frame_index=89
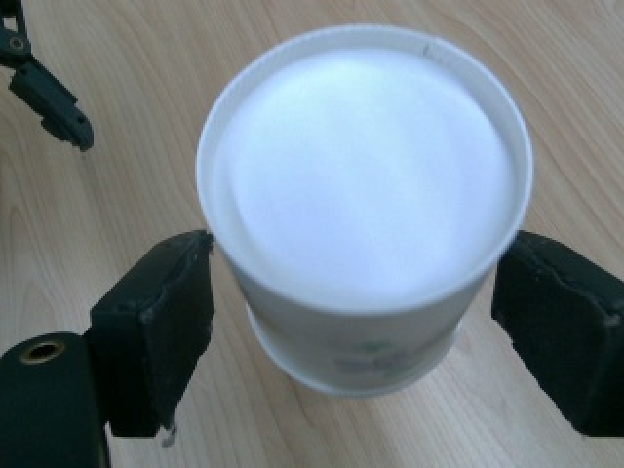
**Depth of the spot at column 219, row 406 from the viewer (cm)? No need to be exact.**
That's 23 cm.

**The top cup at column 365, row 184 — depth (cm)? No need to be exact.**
Estimated at 9 cm.

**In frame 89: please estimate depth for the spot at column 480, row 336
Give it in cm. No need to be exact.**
Approximately 23 cm.

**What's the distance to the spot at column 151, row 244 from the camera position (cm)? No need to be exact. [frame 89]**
Estimated at 27 cm.

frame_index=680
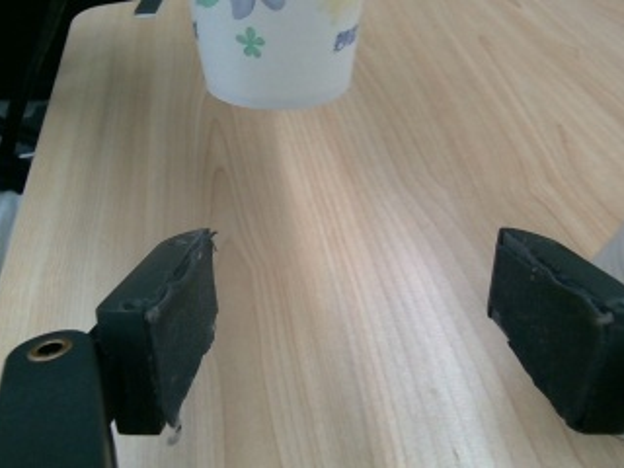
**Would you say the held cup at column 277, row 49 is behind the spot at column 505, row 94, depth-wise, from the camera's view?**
No.

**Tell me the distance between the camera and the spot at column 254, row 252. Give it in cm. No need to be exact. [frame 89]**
7 cm or so.

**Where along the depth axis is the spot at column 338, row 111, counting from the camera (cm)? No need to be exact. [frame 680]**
Close to 30 cm.

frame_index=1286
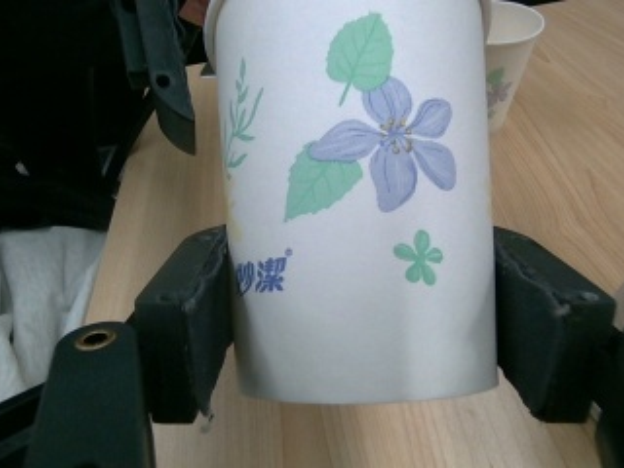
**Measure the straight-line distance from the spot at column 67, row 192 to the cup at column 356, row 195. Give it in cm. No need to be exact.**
I'd say 32 cm.

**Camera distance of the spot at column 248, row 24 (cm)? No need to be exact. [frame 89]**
The camera is 33 cm from the spot at column 248, row 24.

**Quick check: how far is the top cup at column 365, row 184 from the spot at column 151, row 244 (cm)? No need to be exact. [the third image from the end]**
21 cm

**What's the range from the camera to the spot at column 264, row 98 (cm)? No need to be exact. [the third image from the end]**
Around 10 cm.

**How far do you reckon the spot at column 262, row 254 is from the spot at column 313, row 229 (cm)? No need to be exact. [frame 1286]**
Somewhere around 1 cm.

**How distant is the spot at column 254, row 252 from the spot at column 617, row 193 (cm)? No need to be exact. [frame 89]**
That's roughly 27 cm.

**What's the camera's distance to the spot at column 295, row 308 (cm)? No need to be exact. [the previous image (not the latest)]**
It's roughly 21 cm from the lens.

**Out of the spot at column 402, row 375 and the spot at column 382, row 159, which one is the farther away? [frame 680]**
The spot at column 382, row 159, by depth.

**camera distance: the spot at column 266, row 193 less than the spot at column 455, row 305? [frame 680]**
No.

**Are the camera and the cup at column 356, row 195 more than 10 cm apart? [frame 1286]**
No.

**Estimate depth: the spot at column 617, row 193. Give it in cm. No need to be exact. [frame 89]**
It's 26 cm away.

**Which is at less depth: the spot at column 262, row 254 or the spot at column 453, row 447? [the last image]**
Pretty sure it's the spot at column 262, row 254.

